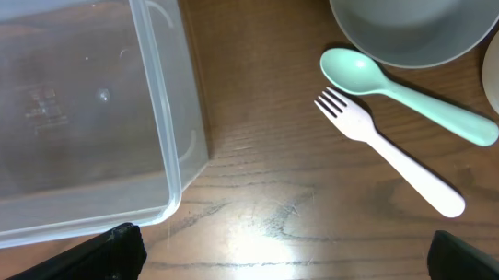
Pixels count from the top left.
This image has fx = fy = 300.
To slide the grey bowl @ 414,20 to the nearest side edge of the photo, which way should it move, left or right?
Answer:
Right.
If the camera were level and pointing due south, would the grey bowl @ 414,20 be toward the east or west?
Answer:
West.
